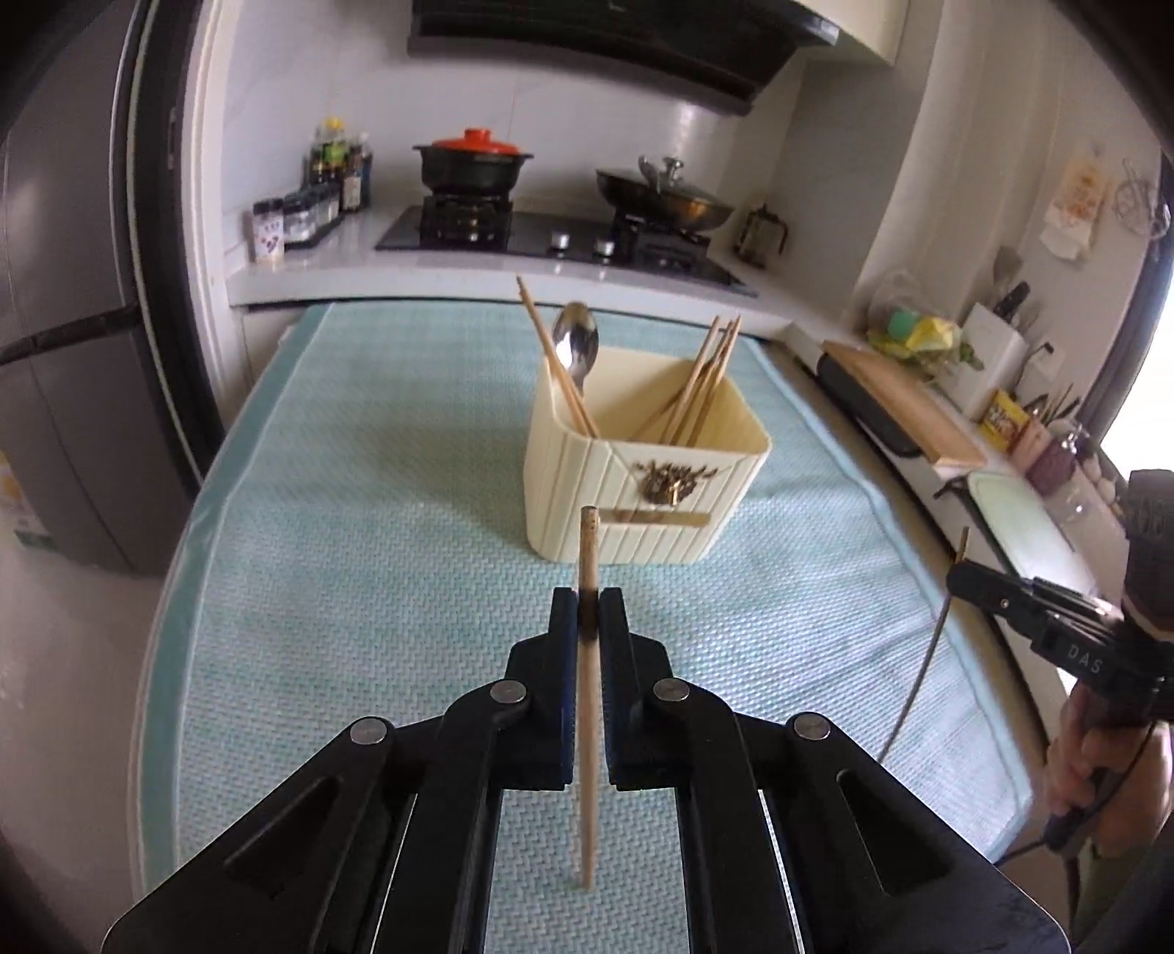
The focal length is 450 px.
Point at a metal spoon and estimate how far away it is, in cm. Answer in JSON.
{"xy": [577, 336], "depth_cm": 33.2}
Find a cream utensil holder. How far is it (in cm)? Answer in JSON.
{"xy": [666, 501], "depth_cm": 30.9}
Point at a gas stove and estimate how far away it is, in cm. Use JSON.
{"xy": [458, 223], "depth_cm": 75.3}
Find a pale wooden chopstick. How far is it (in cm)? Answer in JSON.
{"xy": [580, 412], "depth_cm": 34.5}
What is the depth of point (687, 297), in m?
0.720
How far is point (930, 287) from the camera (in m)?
0.777
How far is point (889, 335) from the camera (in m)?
0.812
